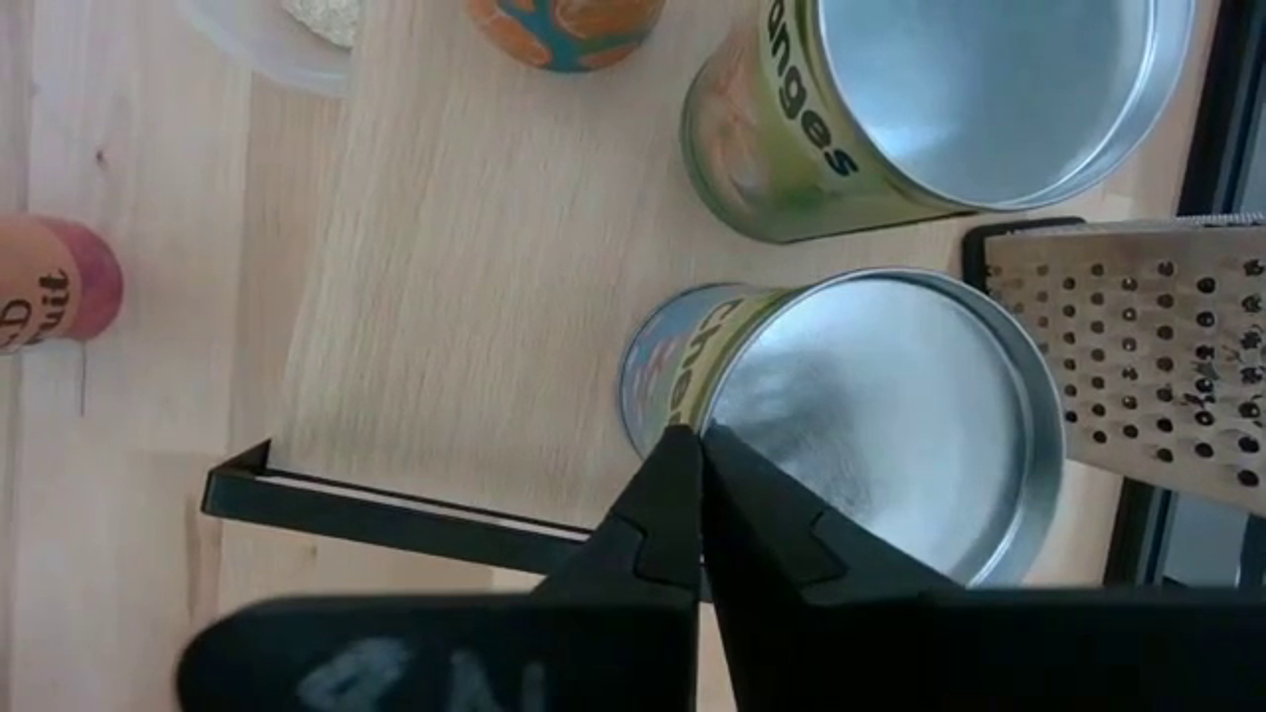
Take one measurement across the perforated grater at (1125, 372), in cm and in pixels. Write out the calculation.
Physical span: about 11.3 cm
Endpoints: (1125, 224), (1125, 473)
Span in the image = 473 - 224 = 249 px
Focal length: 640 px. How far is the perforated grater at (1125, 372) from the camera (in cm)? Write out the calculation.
Distance = focal length * physical span / span in the image = 640 * 11.3 / 249 = 29.0 cm
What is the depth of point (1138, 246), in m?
0.272
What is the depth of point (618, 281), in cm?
19.9
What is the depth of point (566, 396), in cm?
19.9
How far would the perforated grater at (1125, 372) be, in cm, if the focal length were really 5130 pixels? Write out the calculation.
Distance = focal length * physical span / span in the image = 5130 * 11.3 / 249 = 232.8 cm
